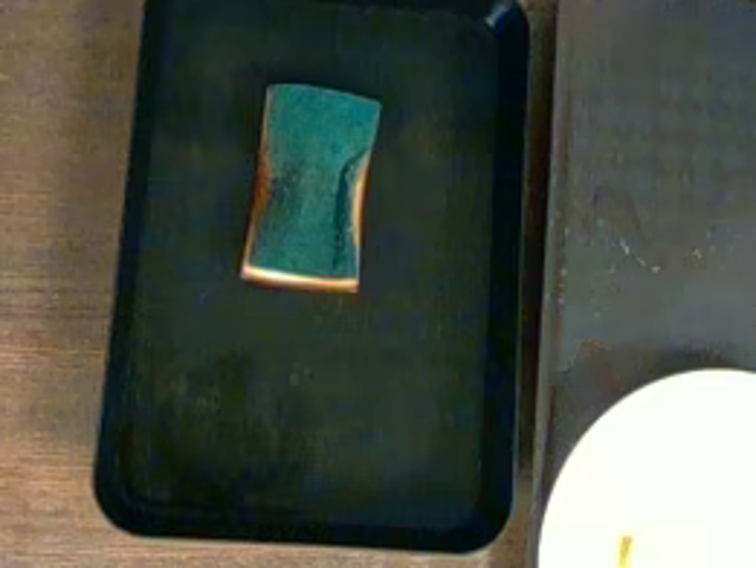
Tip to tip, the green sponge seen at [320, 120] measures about 4 inches.
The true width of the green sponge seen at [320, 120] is 2 inches.
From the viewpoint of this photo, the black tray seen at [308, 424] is 18 inches away.
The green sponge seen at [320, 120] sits 18 inches from the camera.
